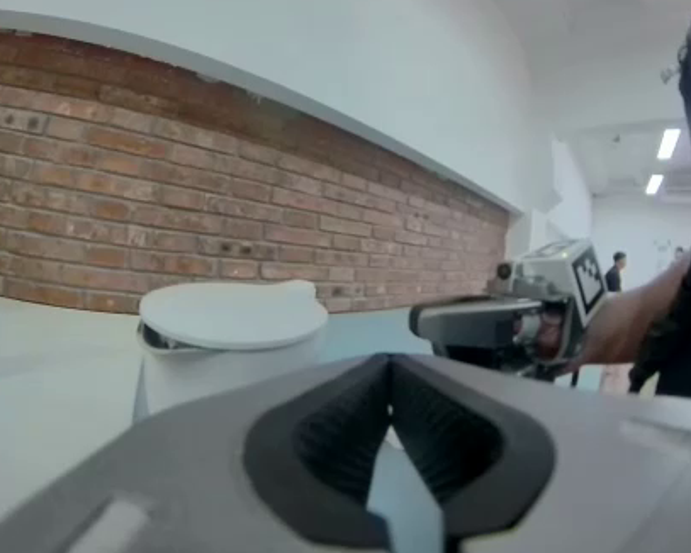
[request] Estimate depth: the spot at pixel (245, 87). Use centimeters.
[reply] The spot at pixel (245, 87) is at a depth of 60.7 cm.
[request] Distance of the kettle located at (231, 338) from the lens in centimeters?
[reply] The kettle located at (231, 338) sits 12.9 cm from the camera.
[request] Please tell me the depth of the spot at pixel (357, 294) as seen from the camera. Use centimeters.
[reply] In this image, the depth of the spot at pixel (357, 294) is roughly 102.3 cm.
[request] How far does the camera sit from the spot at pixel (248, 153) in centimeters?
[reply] From the lens, the spot at pixel (248, 153) is about 70.4 cm away.
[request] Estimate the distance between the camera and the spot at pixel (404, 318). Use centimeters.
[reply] The estimated depth of the spot at pixel (404, 318) from the camera is 102.9 cm.
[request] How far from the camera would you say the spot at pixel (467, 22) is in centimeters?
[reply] From the viewpoint of this photo, the spot at pixel (467, 22) is 98.6 cm away.
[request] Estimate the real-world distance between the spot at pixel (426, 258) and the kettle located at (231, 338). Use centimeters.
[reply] distance from the spot at pixel (426, 258) to the kettle located at (231, 338) is roughly 121.7 cm
